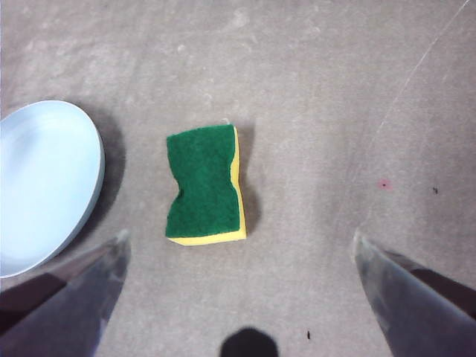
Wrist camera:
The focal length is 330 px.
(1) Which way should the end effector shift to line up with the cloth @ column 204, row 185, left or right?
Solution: Easy: left.
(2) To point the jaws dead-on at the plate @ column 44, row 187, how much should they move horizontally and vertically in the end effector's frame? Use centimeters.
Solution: It's 22.0 centimeters to the left and 7.3 centimeters down in the gripper's frame.
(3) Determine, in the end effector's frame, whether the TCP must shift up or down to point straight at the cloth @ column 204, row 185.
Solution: It's down.
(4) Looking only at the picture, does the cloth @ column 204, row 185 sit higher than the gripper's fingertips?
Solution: Yes.
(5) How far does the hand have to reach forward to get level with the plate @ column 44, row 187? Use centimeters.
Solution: 23.0 centimeters from the fingertips.
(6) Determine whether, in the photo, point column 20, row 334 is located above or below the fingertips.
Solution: In the photo, point column 20, row 334 is below the fingertips.
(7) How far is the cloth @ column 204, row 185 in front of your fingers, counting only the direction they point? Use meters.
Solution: Looks like 0.149 meters.
